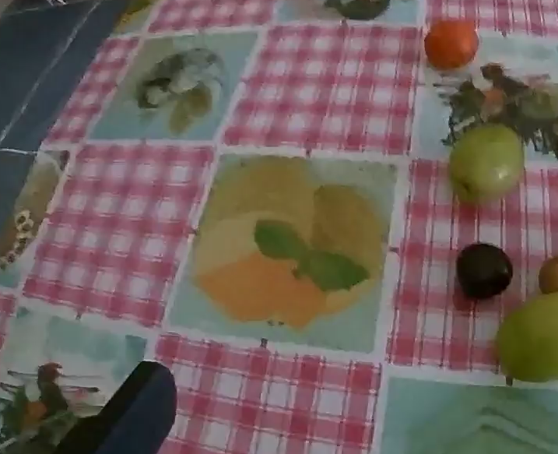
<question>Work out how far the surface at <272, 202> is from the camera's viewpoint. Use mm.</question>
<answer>279 millimetres from the camera.</answer>
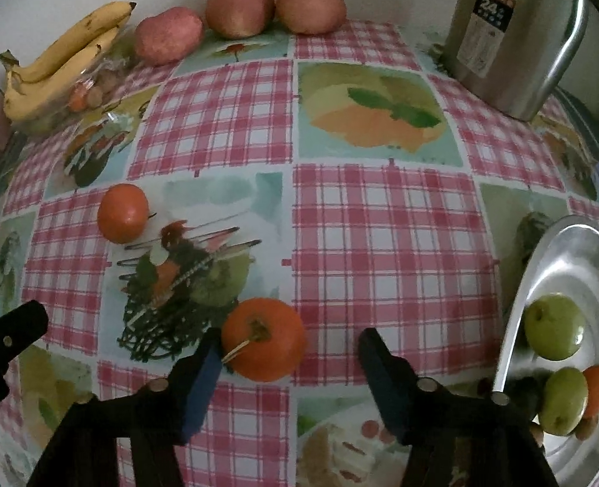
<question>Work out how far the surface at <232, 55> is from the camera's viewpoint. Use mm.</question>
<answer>210 millimetres from the camera.</answer>
